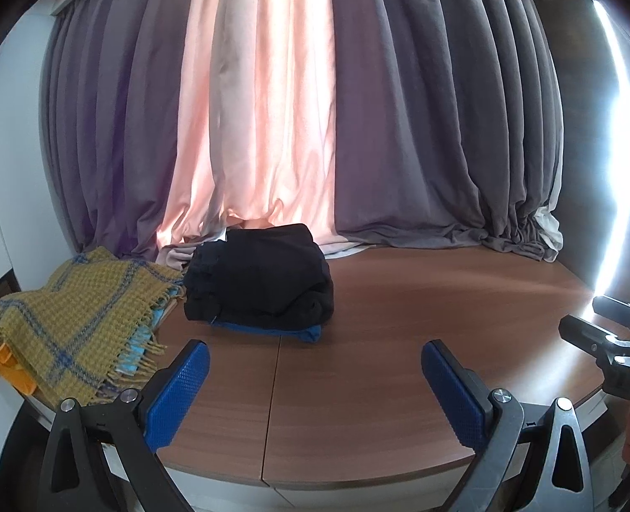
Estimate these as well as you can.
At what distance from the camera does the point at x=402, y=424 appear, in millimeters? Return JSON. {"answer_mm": 276}
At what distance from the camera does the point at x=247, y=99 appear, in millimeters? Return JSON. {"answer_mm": 490}
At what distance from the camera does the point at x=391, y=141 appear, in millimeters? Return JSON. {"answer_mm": 578}
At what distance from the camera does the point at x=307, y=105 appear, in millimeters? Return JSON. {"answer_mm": 545}
